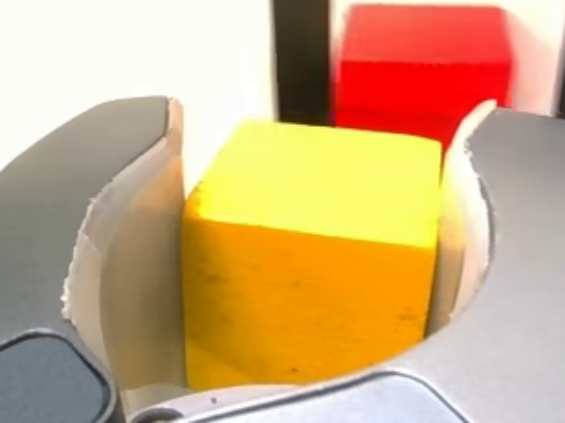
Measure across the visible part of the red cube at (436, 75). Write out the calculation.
Physical span ≈ 3.8 cm
Edge pixels: (334, 75), (510, 75)
Span in the image = 510 - 334 = 176 px
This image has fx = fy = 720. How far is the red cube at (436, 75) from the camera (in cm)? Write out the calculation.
Depth = focal length × physical span / span in the image = 720 × 3.8 / 176 = 15.5 cm
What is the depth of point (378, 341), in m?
0.108
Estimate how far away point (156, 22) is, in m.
0.221
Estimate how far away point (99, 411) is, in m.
0.066
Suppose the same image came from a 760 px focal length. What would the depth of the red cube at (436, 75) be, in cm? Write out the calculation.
Depth = focal length × physical span / span in the image = 760 × 3.8 / 176 = 16.4 cm
